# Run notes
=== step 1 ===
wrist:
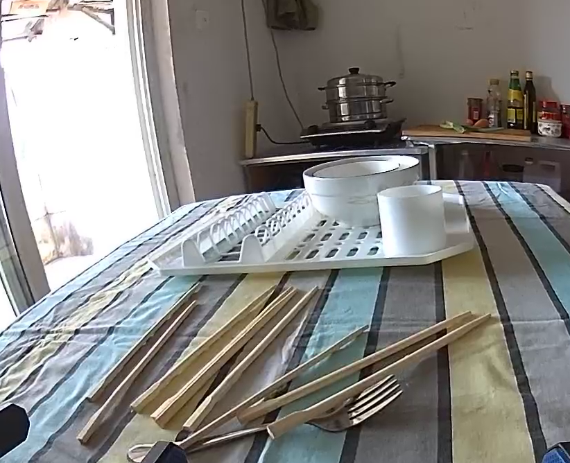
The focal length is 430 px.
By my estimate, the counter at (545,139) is 124.0cm from the camera.
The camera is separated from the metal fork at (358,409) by 22.5cm.
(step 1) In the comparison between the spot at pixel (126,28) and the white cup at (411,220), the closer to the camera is the white cup at (411,220).
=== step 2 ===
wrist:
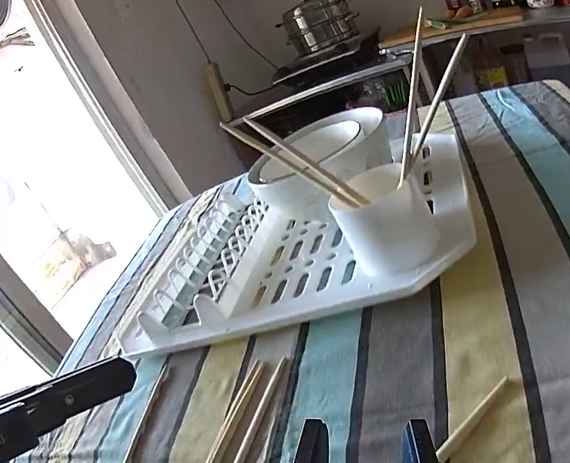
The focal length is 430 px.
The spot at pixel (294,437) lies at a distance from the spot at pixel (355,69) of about 122.5cm.
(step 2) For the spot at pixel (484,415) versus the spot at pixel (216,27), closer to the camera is the spot at pixel (484,415).
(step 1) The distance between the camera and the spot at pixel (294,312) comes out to 35.4cm.
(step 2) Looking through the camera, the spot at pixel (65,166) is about 251.1cm away.
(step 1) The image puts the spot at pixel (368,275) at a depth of 40.7cm.
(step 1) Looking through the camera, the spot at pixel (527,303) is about 31.0cm away.
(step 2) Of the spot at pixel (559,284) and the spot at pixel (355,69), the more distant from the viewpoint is the spot at pixel (355,69).
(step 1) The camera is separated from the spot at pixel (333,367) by 27.3cm.
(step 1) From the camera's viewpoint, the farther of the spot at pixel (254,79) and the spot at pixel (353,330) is the spot at pixel (254,79).
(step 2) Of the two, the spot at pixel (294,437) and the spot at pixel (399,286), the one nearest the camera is the spot at pixel (294,437).
